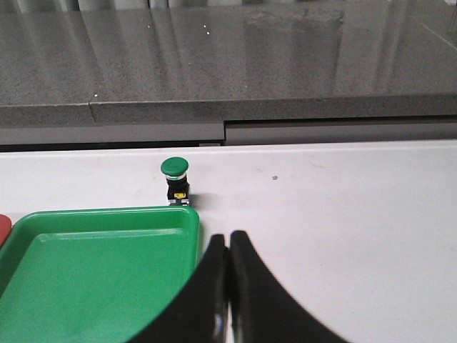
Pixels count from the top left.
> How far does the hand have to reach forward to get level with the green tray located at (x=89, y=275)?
262 millimeters
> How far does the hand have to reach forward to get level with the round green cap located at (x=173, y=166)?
348 millimeters
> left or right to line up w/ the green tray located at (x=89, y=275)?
Left
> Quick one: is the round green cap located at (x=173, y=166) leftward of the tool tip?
Yes
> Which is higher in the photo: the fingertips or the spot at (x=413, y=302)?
The fingertips
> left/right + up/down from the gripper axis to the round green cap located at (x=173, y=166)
77 millimeters to the left, 100 millimeters down
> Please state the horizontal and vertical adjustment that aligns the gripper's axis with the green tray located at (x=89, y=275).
174 millimeters to the left, 212 millimeters down
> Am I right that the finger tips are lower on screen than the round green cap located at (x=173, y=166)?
Yes
